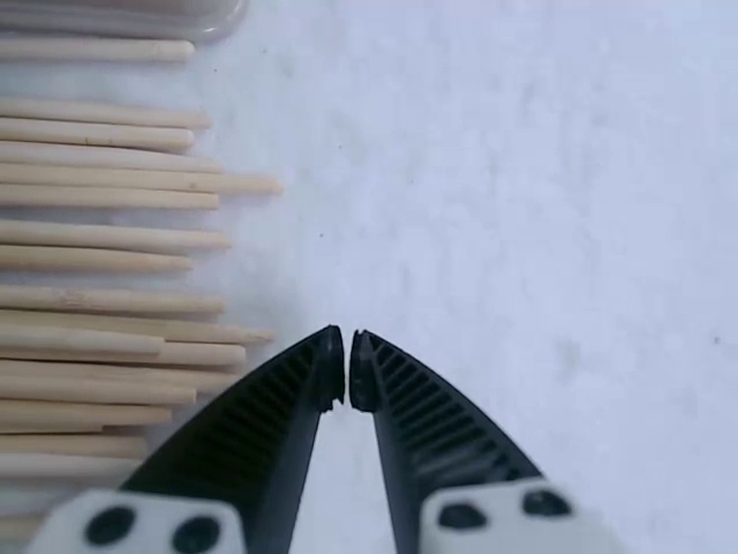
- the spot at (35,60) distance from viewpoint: 14.5 centimeters.
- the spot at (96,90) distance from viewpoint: 14.8 centimeters.
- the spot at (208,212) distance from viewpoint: 15.0 centimeters.
